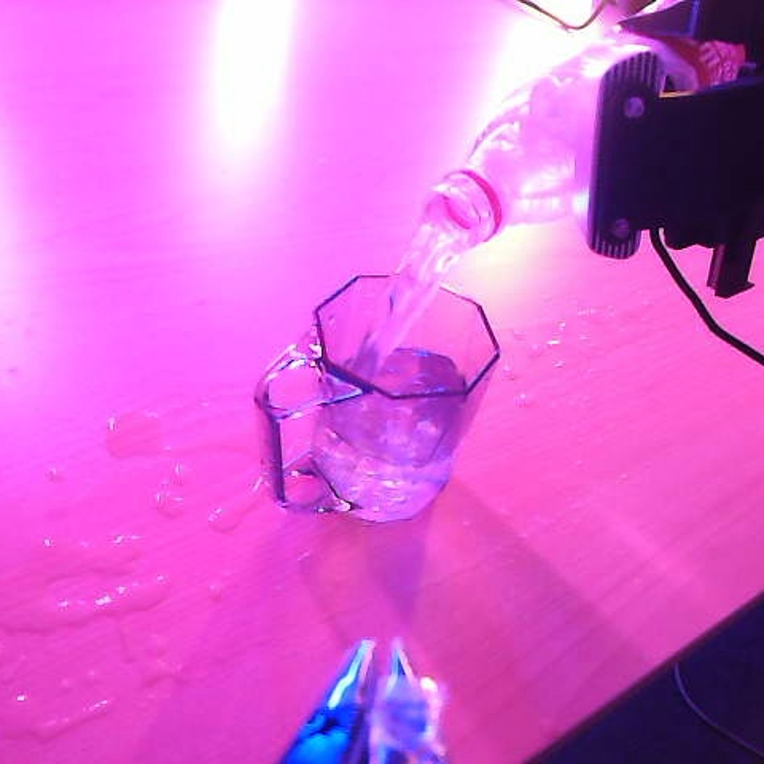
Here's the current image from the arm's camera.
(1) How far must the end effector move forward until its tips are level with the mug at (390, 406)?
A: 9.1 centimetres
B: 40.6 centimetres
C: 4.3 centimetres
D: 19.2 centimetres
Solution: D
(2) Robot: what's my move to the tilted bottle at (541, 152) in my own frame, on all axes?
A: 4.4 centimetres to the left, 1.8 centimetres up and 24.3 centimetres forward
B: 4.4 centimetres to the right, 1.8 centimetres up and 24.3 centimetres forward
Solution: B
